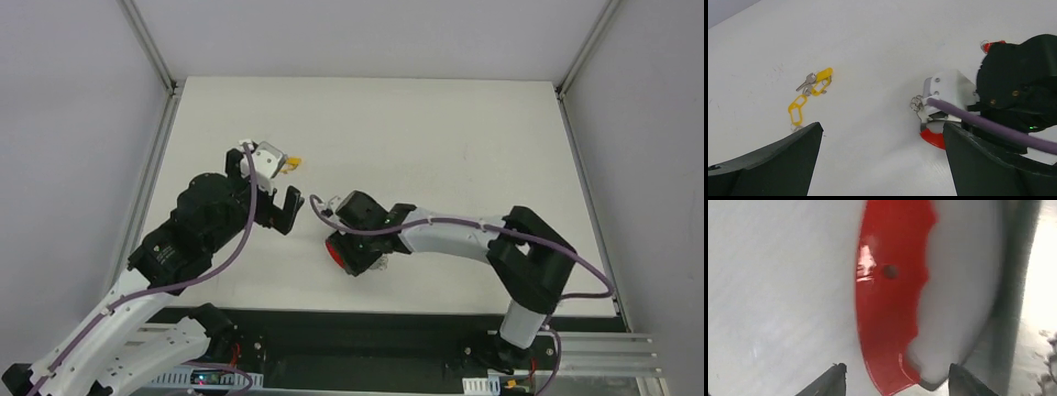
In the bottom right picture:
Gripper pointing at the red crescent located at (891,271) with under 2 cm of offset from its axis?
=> No.
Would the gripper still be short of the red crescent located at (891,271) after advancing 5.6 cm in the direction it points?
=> No.
